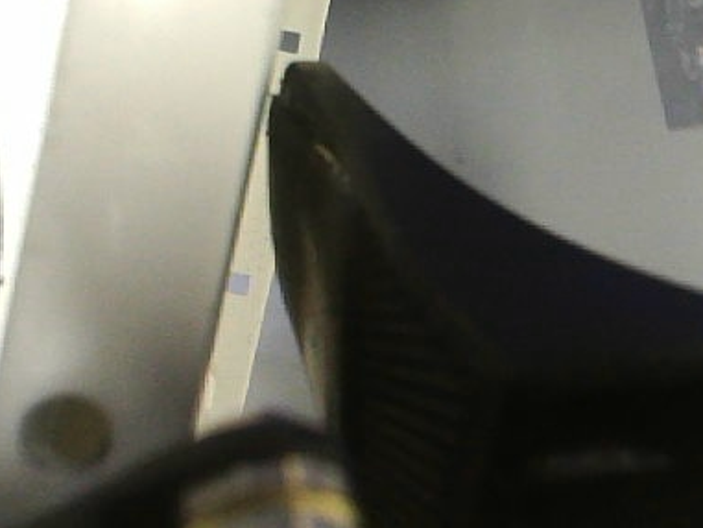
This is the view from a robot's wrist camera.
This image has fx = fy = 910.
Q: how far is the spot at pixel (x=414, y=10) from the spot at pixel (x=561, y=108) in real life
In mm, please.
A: 202 millimeters
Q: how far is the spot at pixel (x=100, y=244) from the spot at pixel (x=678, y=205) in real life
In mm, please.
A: 1045 millimeters
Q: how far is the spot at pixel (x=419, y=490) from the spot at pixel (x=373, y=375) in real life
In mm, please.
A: 14 millimeters
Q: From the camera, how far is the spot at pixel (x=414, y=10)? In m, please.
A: 1.017 meters
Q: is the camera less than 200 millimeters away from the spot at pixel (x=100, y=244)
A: Yes
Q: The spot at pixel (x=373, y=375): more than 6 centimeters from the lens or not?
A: Yes
